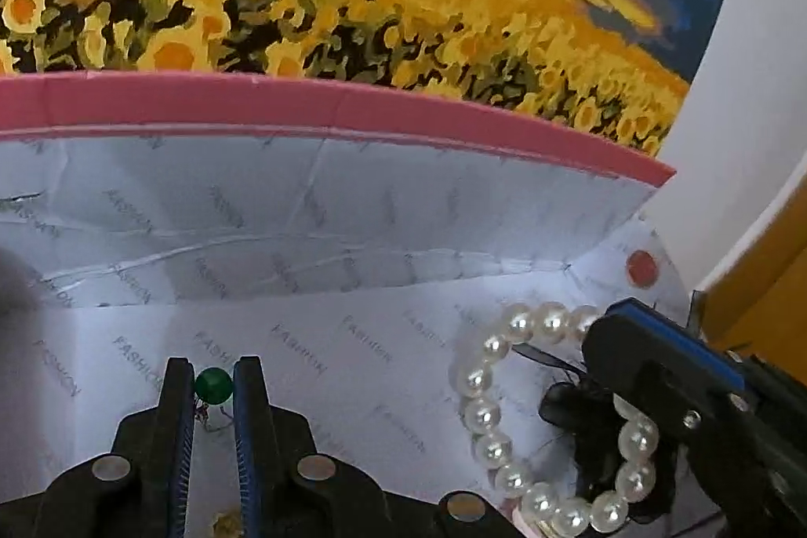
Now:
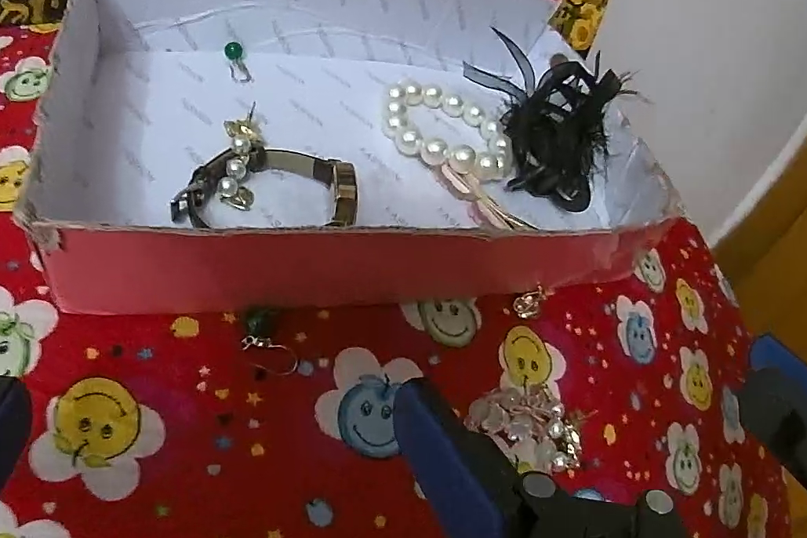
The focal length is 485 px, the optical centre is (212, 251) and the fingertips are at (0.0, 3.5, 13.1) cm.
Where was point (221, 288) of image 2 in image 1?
out of view
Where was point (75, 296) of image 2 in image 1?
out of view
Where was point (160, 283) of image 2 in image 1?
out of view
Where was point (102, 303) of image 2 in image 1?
out of view
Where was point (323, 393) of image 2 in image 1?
out of view
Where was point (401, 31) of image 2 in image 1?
[461, 242]
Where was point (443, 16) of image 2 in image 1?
[524, 218]
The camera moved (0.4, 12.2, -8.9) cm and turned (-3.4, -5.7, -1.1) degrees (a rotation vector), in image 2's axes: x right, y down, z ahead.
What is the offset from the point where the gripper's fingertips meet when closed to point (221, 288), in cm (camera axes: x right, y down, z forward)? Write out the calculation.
In image 1: out of view, so can't triangulate
Estimated depth ≈ 14.9 cm
Right of the camera = (x − centre x) × depth ÷ focal length = (221 − 212) × 14.9 ÷ 485 = 0.3 cm
Down from the camera = (y − centre y) × depth ÷ focal length = (288 − 251) × 14.9 ÷ 485 = 1.1 cm
From the fingertips = (right, down, depth) − fingertips = (0.3, 1.1, 14.9) − (0.0, 3.5, 13.1) = (0.3, -2.4, 1.8) cm
Would the fingertips close on that exact spot? no
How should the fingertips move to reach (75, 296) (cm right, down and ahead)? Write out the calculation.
In image 1: out of view, so can't triangulate
Estimated depth ≈ 14.8 cm
Right of the camera = (x − centre x) × depth ÷ focal length = (75 − 212) × 14.8 ÷ 485 = -4.2 cm
Down from the camera = (y − centre y) × depth ÷ focal length = (296 − 251) × 14.8 ÷ 485 = 1.4 cm
From the fingertips = (right, down, depth) − fingertips = (-4.2, 1.4, 14.8) − (0.0, 3.5, 13.1) = (-4.2, -2.1, 1.7) cm
Would the fingertips close on that exact spot? no
